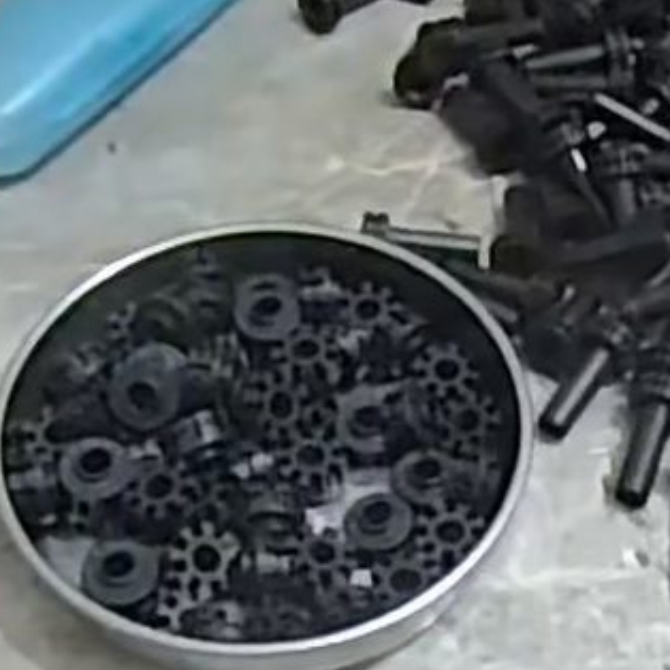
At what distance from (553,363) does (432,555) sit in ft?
0.275

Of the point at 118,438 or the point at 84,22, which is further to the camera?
the point at 84,22

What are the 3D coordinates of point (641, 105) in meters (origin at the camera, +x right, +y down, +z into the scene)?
(0.104, -0.078, 0.498)

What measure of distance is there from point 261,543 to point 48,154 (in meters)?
0.180

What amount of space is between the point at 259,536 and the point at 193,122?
188 mm

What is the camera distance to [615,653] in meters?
0.378

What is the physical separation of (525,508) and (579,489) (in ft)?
0.056

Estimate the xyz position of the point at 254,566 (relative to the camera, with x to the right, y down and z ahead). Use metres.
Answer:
(-0.020, 0.059, 0.379)

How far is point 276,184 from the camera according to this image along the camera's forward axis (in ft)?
1.640

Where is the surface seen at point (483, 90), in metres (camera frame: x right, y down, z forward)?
(0.051, -0.084, 0.510)

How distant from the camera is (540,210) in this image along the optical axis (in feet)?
1.547

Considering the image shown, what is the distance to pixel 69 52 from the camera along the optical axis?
50.6cm

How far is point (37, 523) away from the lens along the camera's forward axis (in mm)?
391

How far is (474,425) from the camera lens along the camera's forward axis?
41.1 centimetres

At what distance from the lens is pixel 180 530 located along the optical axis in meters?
0.387

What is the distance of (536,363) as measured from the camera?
442 mm

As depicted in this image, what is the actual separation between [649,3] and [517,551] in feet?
0.792

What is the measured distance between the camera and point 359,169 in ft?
1.657

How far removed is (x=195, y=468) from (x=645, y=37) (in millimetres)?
245
